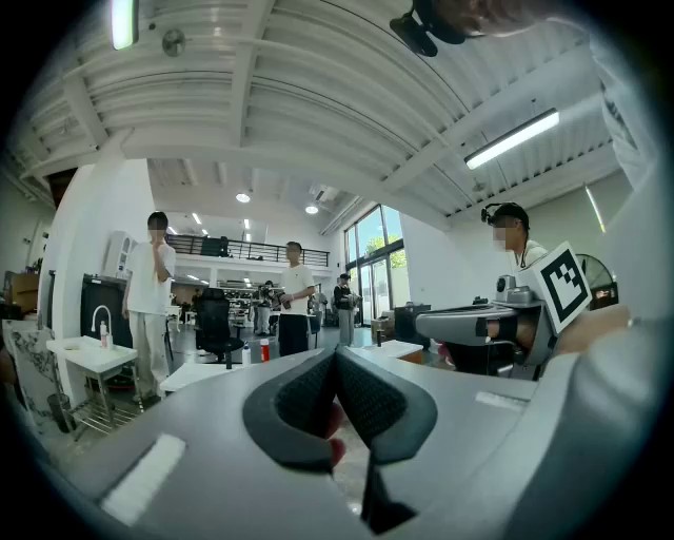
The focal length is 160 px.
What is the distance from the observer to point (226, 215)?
6.061 meters

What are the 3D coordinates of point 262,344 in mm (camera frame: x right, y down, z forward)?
(-513, 531, 1010)

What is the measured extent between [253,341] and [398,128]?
15.775ft

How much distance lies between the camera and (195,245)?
17.167ft

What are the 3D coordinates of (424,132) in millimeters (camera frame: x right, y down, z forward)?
(930, -1426, 1218)

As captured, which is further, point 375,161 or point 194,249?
point 194,249

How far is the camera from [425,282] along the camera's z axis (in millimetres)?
3434

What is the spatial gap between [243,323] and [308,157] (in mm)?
6807

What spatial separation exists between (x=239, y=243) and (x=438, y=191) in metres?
7.204

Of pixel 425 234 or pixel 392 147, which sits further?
pixel 425 234

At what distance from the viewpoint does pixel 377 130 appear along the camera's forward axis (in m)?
1.273

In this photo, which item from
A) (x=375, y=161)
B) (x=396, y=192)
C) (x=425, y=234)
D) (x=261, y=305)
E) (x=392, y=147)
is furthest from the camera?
(x=261, y=305)

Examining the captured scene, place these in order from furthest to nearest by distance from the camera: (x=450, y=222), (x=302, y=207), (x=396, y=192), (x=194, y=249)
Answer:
1. (x=302, y=207)
2. (x=194, y=249)
3. (x=450, y=222)
4. (x=396, y=192)

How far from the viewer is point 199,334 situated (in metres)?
1.540

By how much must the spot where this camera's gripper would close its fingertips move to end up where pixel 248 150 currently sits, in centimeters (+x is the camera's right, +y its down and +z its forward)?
(-85.3, -120.7, 110.4)

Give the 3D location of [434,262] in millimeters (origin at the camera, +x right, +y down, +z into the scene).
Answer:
(2251, -165, 3281)

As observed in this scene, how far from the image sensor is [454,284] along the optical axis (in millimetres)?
2850

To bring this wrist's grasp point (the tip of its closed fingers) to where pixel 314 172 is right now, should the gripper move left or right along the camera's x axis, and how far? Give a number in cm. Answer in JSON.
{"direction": "left", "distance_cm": 24.1}

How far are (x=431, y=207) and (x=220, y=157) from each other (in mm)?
3236

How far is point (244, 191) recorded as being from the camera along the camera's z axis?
6148mm

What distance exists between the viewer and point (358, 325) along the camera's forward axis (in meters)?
5.901

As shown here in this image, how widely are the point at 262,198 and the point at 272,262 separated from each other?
10.057 ft

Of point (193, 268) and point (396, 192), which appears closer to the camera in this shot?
point (396, 192)

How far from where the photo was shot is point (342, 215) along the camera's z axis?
646.9cm

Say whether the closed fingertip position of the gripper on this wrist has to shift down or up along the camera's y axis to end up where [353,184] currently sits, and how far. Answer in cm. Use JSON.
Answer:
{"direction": "up", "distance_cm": 110.7}

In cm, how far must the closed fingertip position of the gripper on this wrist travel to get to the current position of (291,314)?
184.6

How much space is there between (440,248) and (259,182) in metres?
6.782
